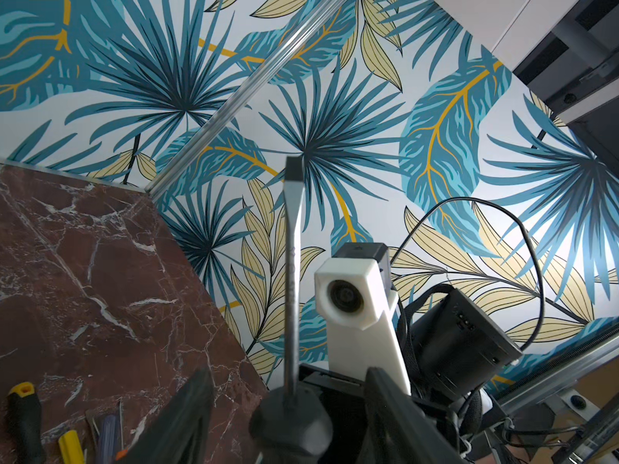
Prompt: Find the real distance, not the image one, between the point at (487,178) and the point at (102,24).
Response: About 0.859 m.

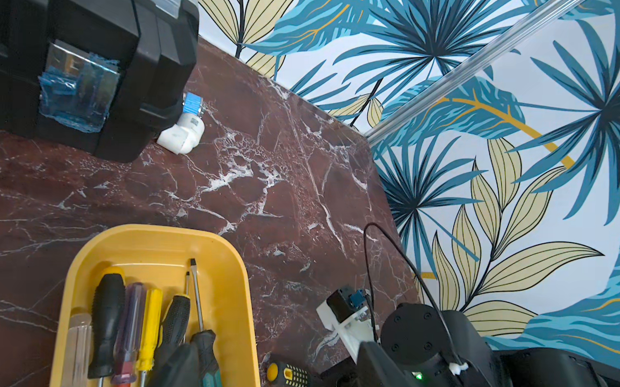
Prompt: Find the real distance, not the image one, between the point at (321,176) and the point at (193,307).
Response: About 0.401 m.

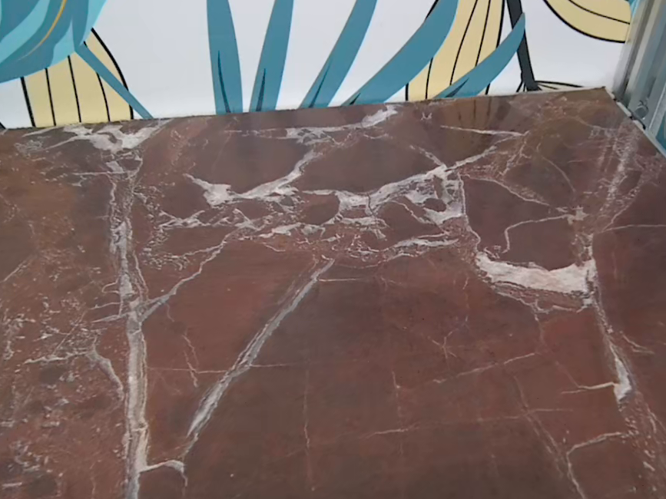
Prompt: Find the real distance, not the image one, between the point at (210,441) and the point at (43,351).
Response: About 0.098 m.

